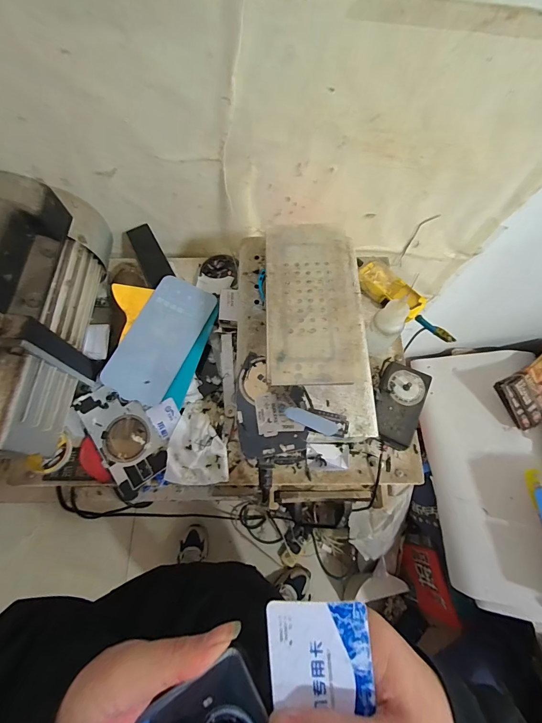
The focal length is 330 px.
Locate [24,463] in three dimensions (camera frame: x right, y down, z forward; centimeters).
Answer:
(-28.3, 11.7, 38.4)

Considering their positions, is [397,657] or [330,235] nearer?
[397,657]

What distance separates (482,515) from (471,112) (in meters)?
0.800

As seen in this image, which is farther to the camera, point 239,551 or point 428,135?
point 239,551

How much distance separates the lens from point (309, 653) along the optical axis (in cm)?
17.9

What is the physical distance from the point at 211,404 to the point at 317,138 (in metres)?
0.338

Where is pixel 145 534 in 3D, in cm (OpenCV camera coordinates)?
(-49.4, 68.2, 131.7)

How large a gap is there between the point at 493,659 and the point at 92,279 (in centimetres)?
112.8

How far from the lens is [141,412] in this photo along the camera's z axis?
15.88 inches

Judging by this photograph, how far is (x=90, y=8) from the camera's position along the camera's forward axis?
0.961 ft

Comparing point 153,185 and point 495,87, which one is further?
point 153,185

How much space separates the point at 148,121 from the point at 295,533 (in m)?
1.313

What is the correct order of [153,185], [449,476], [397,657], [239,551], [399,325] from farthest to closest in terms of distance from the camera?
1. [239,551]
2. [449,476]
3. [153,185]
4. [399,325]
5. [397,657]

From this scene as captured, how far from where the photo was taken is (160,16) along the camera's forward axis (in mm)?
297

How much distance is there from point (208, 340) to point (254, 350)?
0.325 feet

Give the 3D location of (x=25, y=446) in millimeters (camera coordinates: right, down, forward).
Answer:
(-215, 74, 292)

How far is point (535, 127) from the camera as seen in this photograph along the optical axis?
1.226 feet

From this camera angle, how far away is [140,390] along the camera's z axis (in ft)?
1.297

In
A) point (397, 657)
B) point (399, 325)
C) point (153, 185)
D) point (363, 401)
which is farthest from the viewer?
point (153, 185)

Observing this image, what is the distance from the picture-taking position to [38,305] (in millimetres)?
310

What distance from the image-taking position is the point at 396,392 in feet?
1.228

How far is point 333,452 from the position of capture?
37.6 centimetres

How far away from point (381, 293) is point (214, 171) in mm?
267
